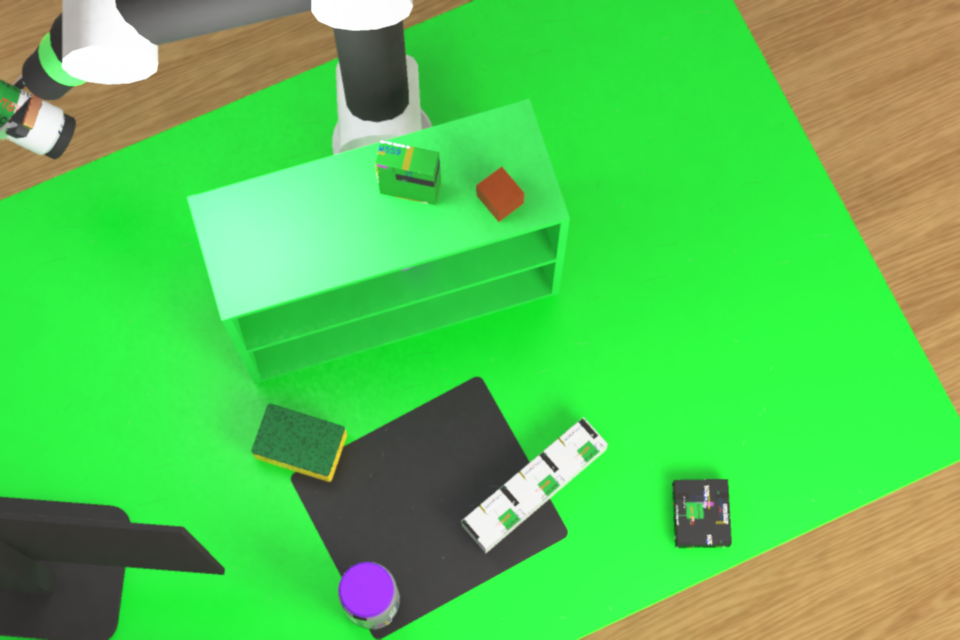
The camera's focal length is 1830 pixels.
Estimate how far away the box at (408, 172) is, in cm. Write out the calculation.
Actual span ≈ 7.2 cm
Edges: (375, 166), (440, 179)
Apparent span = sqrt((440 - 375)^2 + (179 - 166)^2) = 66 px
Depth = focal length * actual span / apparent span = 1830 * 7.2 / 66 = 199.6 cm
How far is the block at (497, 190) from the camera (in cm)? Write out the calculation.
Actual span ≈ 4.7 cm
Edges: (487, 177), (513, 210)
Apparent span = sqrt((513 - 487)^2 + (210 - 177)^2) = 42 px
Depth = focal length * actual span / apparent span = 1830 * 4.7 / 42 = 204.8 cm
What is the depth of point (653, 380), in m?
2.329
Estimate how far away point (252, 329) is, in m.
2.184
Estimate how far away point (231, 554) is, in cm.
227.0
